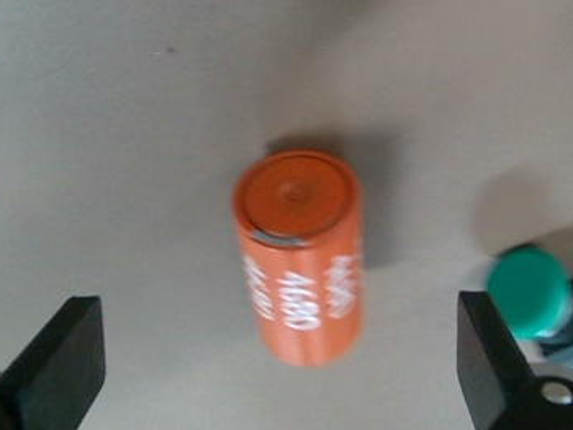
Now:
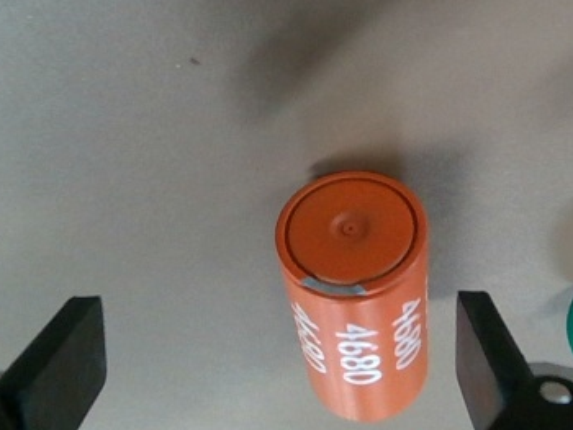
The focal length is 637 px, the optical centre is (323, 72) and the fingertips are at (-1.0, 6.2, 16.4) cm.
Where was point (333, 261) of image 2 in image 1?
[279, 218]
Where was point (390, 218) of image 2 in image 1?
[327, 186]
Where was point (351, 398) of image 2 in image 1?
[293, 343]
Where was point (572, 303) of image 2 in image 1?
[489, 275]
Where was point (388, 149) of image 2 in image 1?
[332, 130]
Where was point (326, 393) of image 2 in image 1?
[273, 340]
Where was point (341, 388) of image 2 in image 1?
[284, 333]
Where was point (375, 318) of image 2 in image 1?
[312, 267]
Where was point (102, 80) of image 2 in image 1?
[93, 64]
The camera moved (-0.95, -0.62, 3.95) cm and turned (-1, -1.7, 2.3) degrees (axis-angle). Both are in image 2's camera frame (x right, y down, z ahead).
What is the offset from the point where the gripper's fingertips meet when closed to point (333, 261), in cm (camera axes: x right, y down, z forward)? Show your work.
Same point in image 1: (279, 218)
Lens distortion: small
Corrected for the turn = (279, 218) rotated by (1, 1.7, -2.3) degrees = (304, 207)
Parallax in y = 207 - 261 = -54 px
Pixels from centre = 207 - 72 = 135 px
Depth = (focal length * move down - pixels from centre * move ahead) / parallax = (637 * (-0.62) - 135 * 3.95) / (-54) = (-394.94 - 533.25) / (-54) = -928.19 / (-54) = 17.2 cm
Right of the camera = (x - centre x) * depth / focal length = (333 - 323) * 17.2 / 637 = 0.3 cm
Down from the camera = (y - centre y) * depth / focal length = (261 - 72) * 17.2 / 637 = 5.1 cm
Offset = (right, down, depth) - fingertips = (0.3, 5.1, 17.2) - (-1.0, 6.2, 16.4) = (1.3, -1.1, 0.8) cm
Between the fingers? maybe
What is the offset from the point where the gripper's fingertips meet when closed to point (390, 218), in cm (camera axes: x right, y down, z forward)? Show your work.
Same point in image 1: (327, 186)
Lens distortion: small
Corrected for the turn = (327, 186) rotated by (1, 1.7, -2.3) degrees = (350, 174)
Parallax in y = 174 - 218 = -44 px
Pixels from centre = 174 - 72 = 102 px
Depth = (focal length * move down - pixels from centre * move ahead) / parallax = (637 * (-0.62) - 102 * 3.95) / (-44) = (-394.94 - 402.9) / (-44) = -797.84 / (-44) = 18.1 cm
Right of the camera = (x - centre x) * depth / focal length = (390 - 323) * 18.1 / 637 = 1.9 cm
Down from the camera = (y - centre y) * depth / focal length = (218 - 72) * 18.1 / 637 = 4.1 cm
Offset = (right, down, depth) - fingertips = (1.9, 4.1, 18.1) - (-1.0, 6.2, 16.4) = (2.9, -2.1, 1.7) cm
Between the fingers? no
